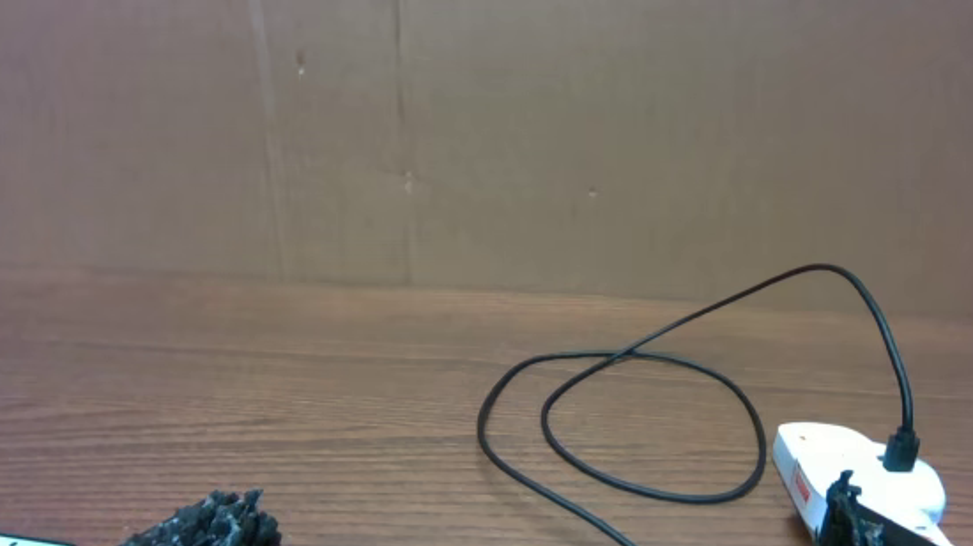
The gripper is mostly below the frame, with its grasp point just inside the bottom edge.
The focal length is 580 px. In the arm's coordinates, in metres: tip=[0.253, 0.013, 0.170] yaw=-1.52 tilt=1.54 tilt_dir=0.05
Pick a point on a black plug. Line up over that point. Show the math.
Black plug: pixel (903, 449)
Spot straight below the gripper: below the picture
Offset right in the picture: about 0.189 m
Offset up in the picture: about 0.163 m
Picture right, in the arm's axes = (cos(yaw), sin(yaw)) = (cos(-1.52), sin(-1.52)) = (0.051, -0.999)
Picture up, in the arm's axes = (-sin(yaw), cos(yaw)) = (0.999, 0.051)
Move = offset right * picture right + offset up * picture up = 0.189 * (0.051, -0.999) + 0.163 * (0.999, 0.051) = (0.172, -0.180) m
New position = tip + move = (0.253, 0.013) + (0.172, -0.180) = (0.425, -0.167) m
Distance to move = sqrt(0.172^2 + (-0.180)^2) = 0.249 m
Lined up to begin with (within 0.02 m)? 0.249 >= 0.02, so no
